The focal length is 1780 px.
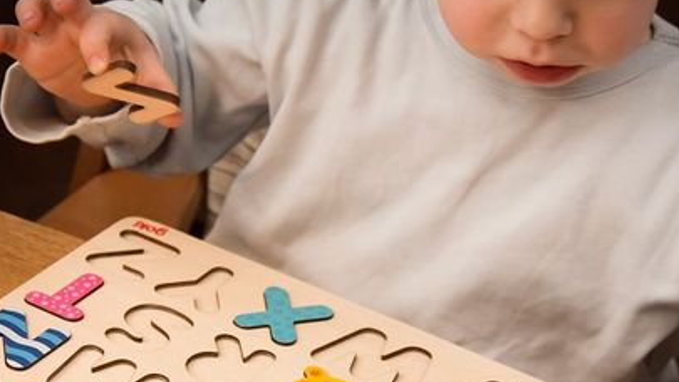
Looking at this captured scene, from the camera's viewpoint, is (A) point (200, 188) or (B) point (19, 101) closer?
(B) point (19, 101)

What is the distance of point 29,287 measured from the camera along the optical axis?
1.09m

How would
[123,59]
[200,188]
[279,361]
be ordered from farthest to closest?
1. [200,188]
2. [123,59]
3. [279,361]

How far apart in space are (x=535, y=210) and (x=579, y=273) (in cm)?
6

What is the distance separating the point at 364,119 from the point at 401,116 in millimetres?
30

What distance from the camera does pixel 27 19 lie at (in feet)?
3.86

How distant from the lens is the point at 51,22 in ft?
3.93

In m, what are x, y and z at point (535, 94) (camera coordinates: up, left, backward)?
(0.07, -0.15, -1.33)

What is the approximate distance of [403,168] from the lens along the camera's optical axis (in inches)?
54.0

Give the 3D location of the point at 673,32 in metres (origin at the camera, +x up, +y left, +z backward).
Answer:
(0.12, -0.25, -1.36)

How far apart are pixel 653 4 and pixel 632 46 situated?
0.03m

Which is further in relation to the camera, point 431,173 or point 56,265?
point 431,173

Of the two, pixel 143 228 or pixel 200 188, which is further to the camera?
pixel 200 188

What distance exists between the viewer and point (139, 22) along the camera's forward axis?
1.31 metres

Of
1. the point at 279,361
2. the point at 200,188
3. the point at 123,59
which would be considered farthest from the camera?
the point at 200,188

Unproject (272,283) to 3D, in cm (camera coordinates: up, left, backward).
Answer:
(-6, 4, -111)

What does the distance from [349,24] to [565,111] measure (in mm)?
182

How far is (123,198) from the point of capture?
4.85ft

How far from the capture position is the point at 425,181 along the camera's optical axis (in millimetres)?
1367

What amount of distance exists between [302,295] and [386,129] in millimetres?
292

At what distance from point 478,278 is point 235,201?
0.22 meters

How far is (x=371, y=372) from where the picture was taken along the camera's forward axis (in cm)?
103

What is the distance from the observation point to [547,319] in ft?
4.39
